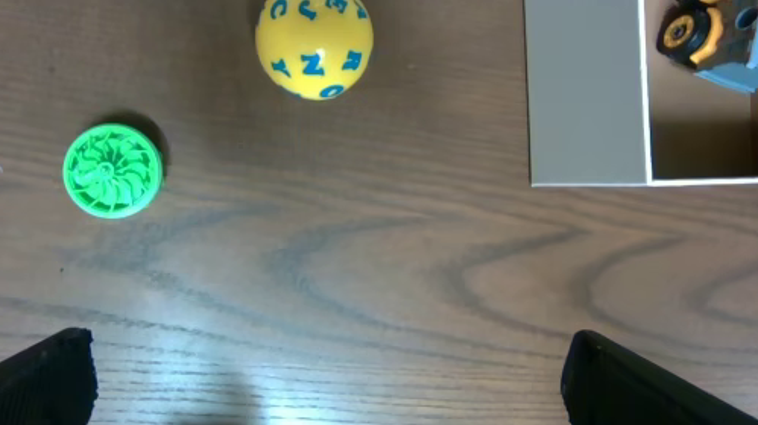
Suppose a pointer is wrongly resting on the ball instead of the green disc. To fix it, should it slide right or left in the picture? left
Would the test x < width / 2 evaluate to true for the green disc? yes
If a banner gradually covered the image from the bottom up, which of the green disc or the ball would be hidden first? the green disc
